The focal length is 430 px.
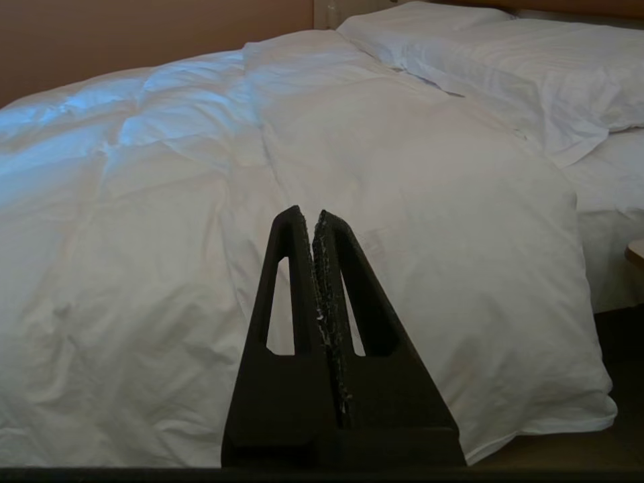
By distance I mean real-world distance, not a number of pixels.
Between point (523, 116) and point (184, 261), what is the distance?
2.266ft

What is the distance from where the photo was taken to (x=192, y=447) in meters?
0.664

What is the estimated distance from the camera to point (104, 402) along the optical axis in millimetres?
634

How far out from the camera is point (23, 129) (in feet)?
4.360

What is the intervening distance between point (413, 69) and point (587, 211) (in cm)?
77.7

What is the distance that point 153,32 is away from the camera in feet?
8.123

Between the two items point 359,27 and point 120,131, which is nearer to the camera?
point 120,131

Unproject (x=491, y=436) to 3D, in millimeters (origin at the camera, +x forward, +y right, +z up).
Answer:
(699, 262, -305)

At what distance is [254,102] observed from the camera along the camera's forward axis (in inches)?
45.16

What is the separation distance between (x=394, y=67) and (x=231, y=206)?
3.131ft

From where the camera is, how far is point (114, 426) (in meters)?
0.644

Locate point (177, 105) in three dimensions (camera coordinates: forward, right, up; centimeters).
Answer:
(126.0, -43.4, 40.6)

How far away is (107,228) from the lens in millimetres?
703

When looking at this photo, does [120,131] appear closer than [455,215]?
No

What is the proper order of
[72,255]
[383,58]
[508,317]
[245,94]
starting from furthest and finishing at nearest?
[383,58], [245,94], [72,255], [508,317]

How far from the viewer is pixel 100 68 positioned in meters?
2.482

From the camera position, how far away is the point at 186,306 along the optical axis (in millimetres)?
622

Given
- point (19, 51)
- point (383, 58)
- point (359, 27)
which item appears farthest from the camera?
point (19, 51)

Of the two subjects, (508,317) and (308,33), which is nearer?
(508,317)

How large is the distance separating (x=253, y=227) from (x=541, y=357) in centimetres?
44.5

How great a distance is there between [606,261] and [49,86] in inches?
112.41

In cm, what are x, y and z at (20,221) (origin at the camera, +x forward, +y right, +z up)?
(75.7, -56.4, 3.8)

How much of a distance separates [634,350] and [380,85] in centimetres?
87.5
